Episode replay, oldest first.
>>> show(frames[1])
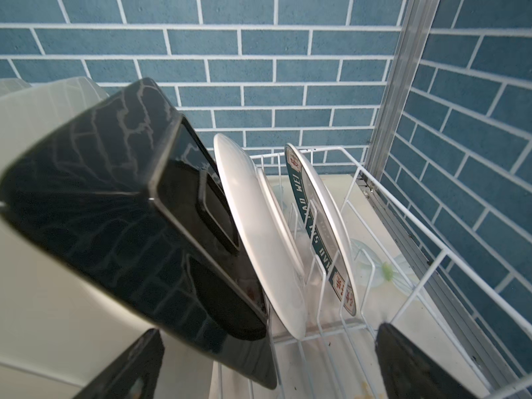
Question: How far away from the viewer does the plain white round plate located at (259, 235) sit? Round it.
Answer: around 15 cm

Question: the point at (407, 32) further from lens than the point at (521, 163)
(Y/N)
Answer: Y

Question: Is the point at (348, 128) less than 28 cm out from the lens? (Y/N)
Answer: N

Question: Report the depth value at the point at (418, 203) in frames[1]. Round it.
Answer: around 42 cm

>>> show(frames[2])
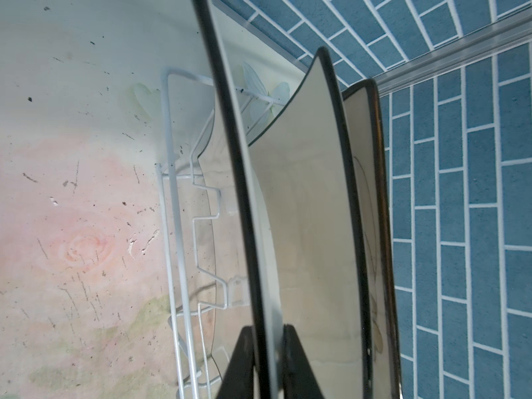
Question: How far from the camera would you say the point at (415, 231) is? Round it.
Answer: around 45 cm

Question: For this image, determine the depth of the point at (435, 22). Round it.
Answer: around 37 cm

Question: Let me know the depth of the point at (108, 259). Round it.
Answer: around 22 cm

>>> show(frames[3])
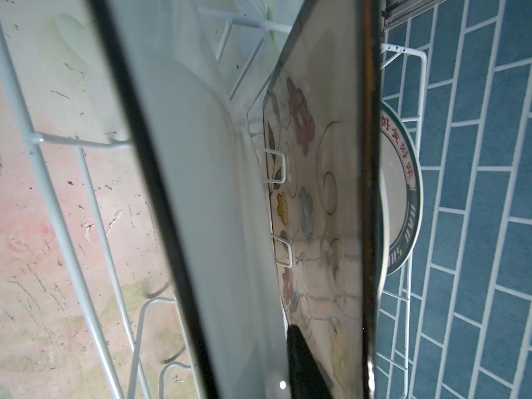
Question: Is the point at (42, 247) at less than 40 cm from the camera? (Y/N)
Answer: Y

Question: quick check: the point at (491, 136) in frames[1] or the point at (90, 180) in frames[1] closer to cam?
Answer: the point at (90, 180) in frames[1]

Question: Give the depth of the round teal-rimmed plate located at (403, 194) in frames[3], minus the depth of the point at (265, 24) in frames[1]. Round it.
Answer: -21 cm

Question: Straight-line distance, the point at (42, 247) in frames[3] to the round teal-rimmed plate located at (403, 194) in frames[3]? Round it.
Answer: around 31 cm

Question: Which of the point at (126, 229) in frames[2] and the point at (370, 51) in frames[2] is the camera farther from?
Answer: the point at (370, 51) in frames[2]

